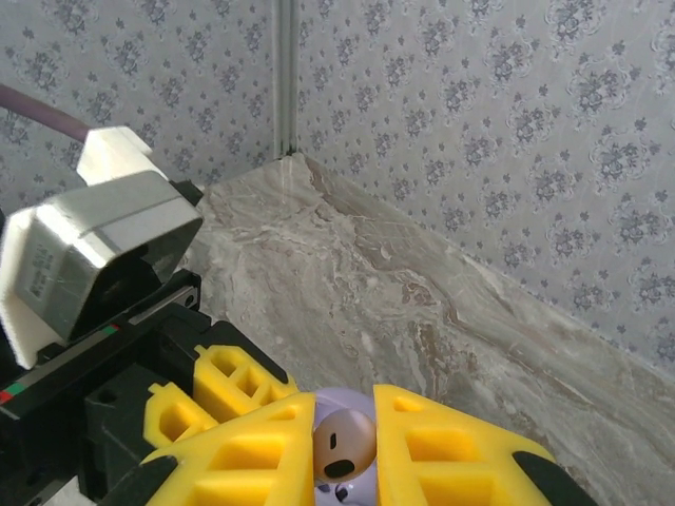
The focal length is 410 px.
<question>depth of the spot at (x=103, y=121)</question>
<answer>~64.6 cm</answer>
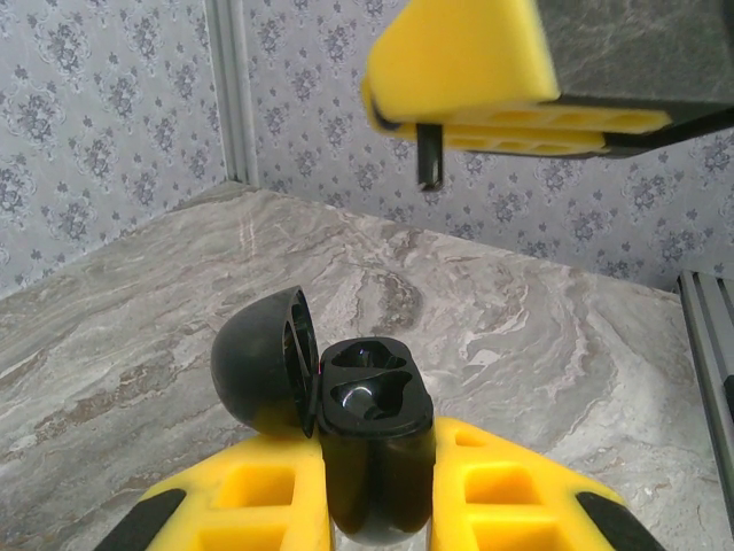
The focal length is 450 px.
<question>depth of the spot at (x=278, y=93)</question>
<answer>~73.8 cm</answer>
